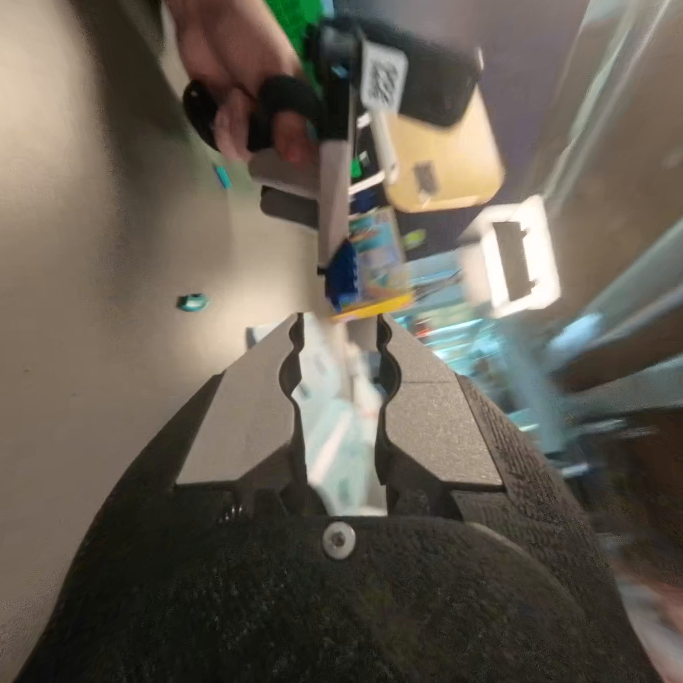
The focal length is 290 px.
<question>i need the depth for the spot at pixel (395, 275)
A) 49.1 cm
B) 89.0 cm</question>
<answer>A</answer>
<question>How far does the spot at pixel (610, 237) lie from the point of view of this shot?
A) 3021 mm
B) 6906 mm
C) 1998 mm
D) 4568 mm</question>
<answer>A</answer>
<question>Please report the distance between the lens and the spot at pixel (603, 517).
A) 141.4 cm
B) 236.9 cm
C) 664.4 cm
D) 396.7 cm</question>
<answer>D</answer>
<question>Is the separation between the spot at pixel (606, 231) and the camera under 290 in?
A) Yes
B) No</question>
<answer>A</answer>
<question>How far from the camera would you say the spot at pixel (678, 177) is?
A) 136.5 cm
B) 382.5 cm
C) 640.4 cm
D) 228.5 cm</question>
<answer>D</answer>
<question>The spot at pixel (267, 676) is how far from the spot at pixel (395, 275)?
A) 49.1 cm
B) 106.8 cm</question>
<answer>A</answer>
